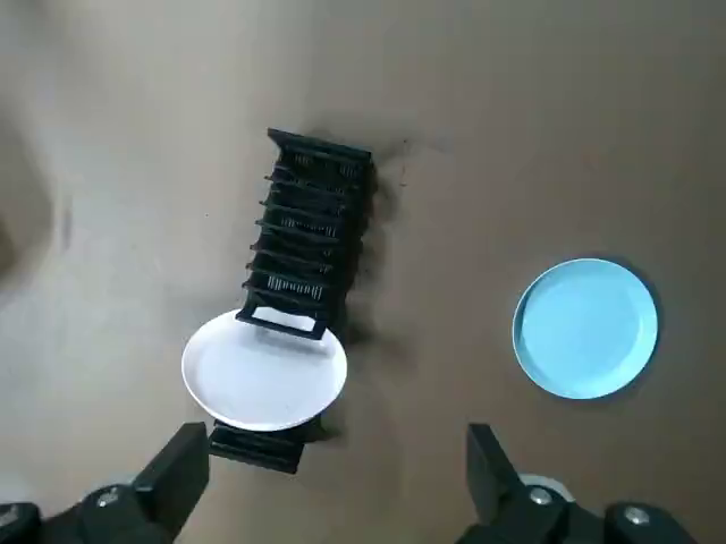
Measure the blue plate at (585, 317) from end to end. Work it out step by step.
Actual size ≈ 18.3 cm
Endpoints: (513, 328), (657, 328)
Apparent size = 657 - 513 = 144 px
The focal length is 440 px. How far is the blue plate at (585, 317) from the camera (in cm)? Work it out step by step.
Depth = focal length · actual size / apparent size = 440 · 18.3 / 144 = 55.9 cm
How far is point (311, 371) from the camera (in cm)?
52.2
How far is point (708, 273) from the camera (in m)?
0.560
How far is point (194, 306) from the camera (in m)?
0.593
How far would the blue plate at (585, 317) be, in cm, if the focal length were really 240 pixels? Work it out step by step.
Depth = focal length · actual size / apparent size = 240 · 18.3 / 144 = 30.5 cm
